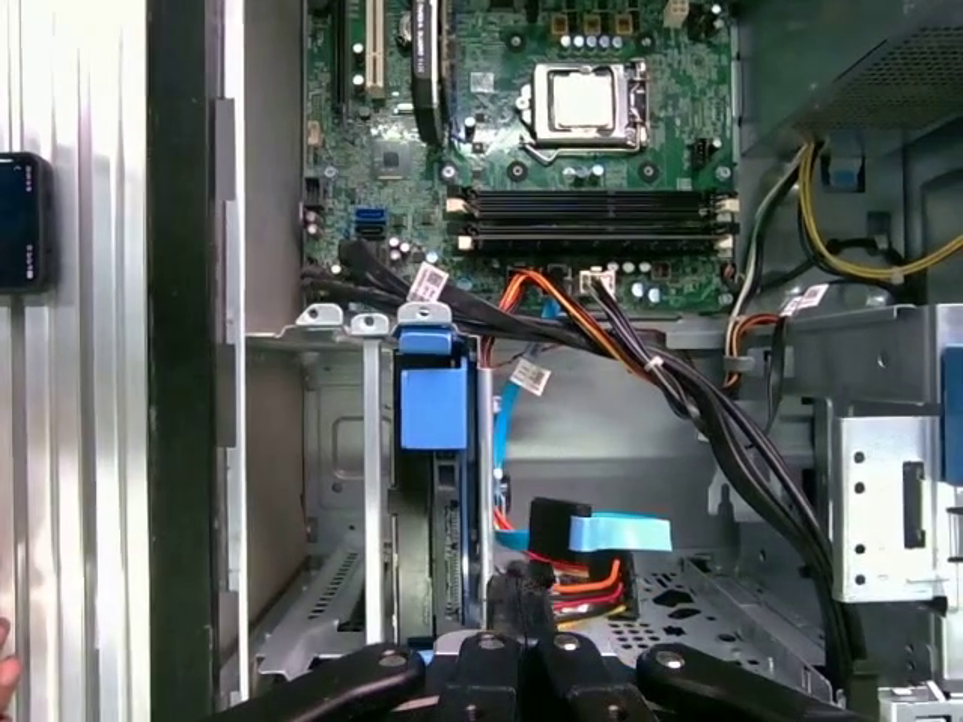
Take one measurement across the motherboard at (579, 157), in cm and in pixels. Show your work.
True size ≈ 24.4 cm
Endpoints: (304, 157), (733, 157)
Apparent size = 733 - 304 = 429 px
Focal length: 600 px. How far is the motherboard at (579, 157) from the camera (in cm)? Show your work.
Distance = focal length · true size / apparent size = 600 · 24.4 / 429 = 34.1 cm
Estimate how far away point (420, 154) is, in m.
0.334
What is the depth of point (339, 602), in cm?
25.5
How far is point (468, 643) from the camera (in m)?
0.113
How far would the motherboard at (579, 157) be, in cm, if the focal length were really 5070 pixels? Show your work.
Distance = focal length · true size / apparent size = 5070 · 24.4 / 429 = 288.4 cm
